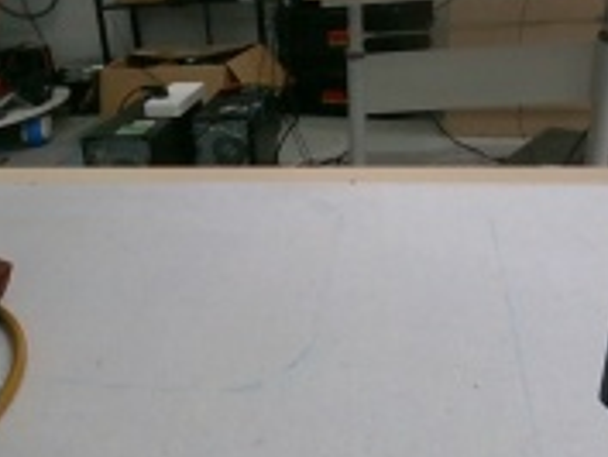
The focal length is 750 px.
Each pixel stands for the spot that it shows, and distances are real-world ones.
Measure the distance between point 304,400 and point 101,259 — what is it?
0.151m

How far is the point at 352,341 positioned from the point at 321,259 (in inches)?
2.80

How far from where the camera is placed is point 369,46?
9.309 ft

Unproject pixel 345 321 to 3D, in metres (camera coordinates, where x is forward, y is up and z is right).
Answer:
(0.287, -0.035, 0.015)

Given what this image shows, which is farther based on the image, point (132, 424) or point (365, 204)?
point (365, 204)

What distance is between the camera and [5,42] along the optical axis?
342.2 cm

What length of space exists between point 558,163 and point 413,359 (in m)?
2.183

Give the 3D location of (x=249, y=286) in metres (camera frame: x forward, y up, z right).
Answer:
(0.316, -0.025, -0.024)

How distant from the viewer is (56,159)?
9.006 ft

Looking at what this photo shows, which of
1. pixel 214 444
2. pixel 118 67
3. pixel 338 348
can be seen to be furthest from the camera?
pixel 118 67

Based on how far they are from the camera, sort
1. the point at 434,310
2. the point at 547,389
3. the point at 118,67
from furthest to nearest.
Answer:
the point at 118,67 → the point at 434,310 → the point at 547,389

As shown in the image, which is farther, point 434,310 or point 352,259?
point 352,259

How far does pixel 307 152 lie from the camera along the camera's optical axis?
2581 millimetres

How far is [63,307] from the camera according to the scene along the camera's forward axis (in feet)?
1.007

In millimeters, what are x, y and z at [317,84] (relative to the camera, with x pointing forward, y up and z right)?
(2981, 566, 45)

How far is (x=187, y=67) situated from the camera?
2.669 m

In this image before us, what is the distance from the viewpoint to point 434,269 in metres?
0.324

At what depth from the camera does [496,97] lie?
1933mm

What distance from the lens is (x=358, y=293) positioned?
30.8 centimetres

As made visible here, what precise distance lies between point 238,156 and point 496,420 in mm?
1603

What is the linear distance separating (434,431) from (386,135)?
2.660 metres

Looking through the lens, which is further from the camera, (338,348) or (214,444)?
(338,348)

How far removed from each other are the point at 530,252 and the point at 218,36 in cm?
315.0
